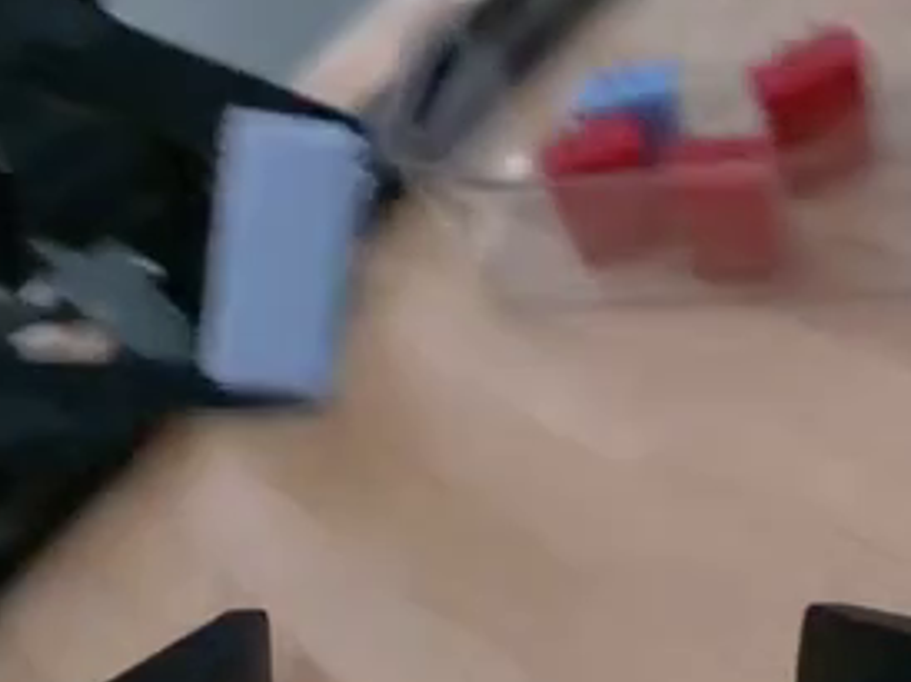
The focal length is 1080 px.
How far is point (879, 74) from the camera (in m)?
0.522
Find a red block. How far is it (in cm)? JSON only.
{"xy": [610, 201], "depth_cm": 48.0}
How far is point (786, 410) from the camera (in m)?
0.431
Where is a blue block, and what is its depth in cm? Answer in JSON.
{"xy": [633, 91], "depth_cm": 49.3}
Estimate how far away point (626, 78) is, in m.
0.504
